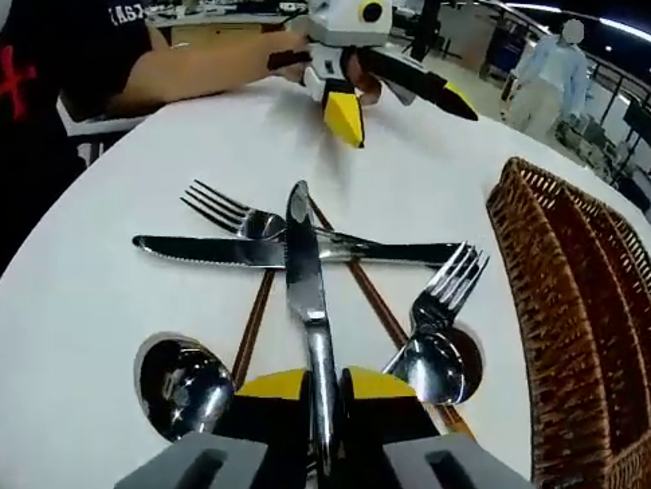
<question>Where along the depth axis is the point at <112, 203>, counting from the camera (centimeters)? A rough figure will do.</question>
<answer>about 17 cm</answer>
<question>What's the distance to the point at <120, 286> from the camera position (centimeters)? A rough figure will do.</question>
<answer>about 13 cm</answer>
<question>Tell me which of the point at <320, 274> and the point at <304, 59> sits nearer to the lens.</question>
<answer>the point at <320, 274></answer>
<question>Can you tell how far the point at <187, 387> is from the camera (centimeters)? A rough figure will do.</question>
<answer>about 10 cm</answer>
